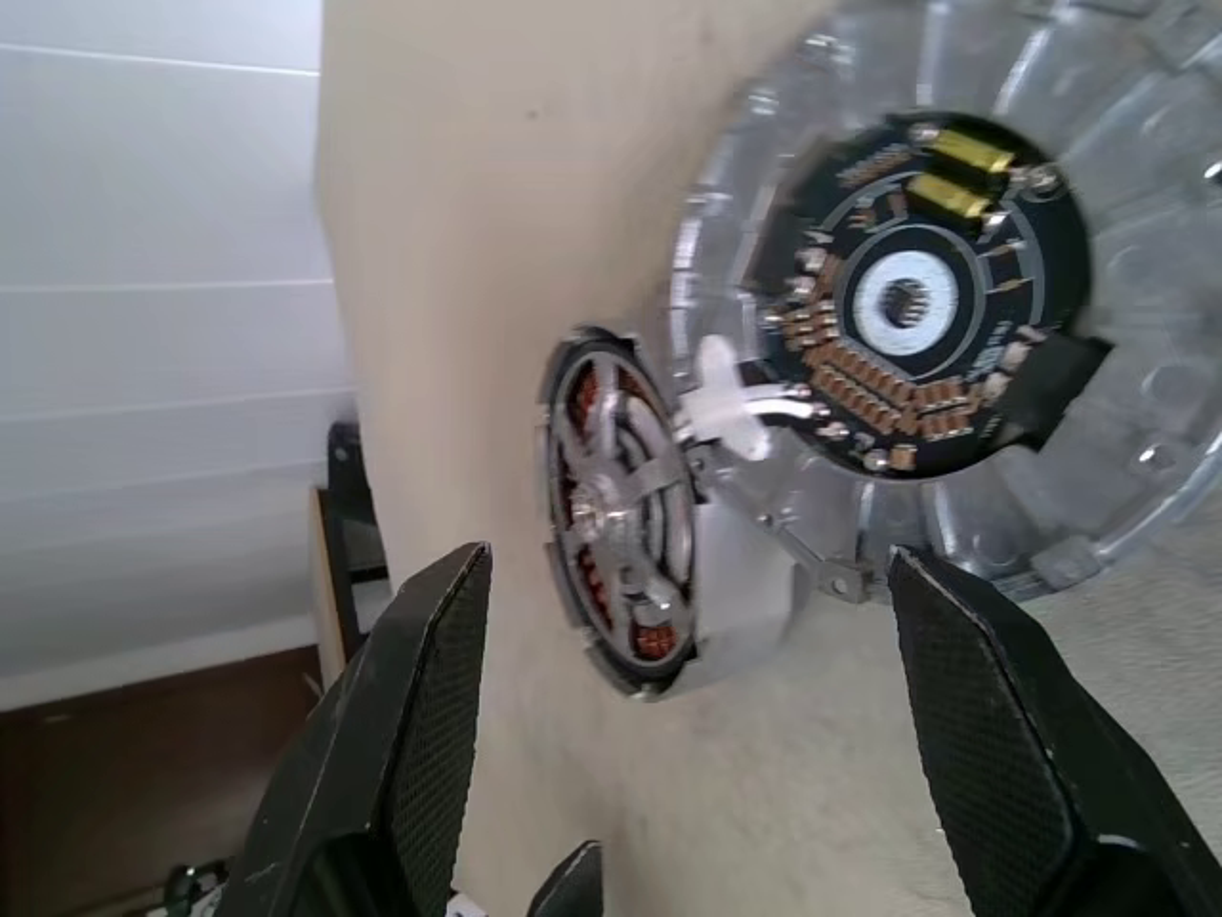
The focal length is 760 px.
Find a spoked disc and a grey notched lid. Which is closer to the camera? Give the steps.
Spoked disc: pixel (617, 512), depth ~ 18.8 cm
Grey notched lid: pixel (957, 287), depth ~ 10.8 cm
Depths: 10.8 < 18.8
Closer: grey notched lid
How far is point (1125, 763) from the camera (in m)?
0.07
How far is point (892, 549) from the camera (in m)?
0.10
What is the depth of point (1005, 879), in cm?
7.2
